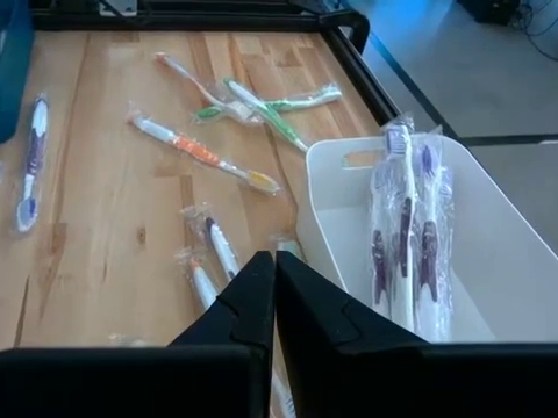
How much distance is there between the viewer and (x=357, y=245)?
1.092 ft

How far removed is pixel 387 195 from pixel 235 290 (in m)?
0.23

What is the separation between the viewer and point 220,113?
1.393ft

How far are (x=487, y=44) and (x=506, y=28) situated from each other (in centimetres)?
39.8

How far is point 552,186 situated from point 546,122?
0.55m

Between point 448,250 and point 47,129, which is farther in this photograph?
point 47,129

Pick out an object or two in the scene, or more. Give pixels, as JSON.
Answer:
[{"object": "white bin", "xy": [457, 267]}]

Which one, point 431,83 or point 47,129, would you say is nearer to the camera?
point 47,129

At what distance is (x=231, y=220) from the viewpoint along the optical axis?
0.33m

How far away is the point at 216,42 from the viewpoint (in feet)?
1.76

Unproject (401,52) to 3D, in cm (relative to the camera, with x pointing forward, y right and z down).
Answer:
(244.4, 76.7, -98.8)

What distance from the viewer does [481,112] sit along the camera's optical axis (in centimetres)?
213.1

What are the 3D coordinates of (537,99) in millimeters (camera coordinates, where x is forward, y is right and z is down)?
(2314, 1496, -639)

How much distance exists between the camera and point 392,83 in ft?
7.13

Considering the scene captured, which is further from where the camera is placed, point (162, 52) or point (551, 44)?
point (551, 44)

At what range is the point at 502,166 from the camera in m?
1.84

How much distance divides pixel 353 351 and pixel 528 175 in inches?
83.08

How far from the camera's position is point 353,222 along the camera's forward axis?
0.35 meters
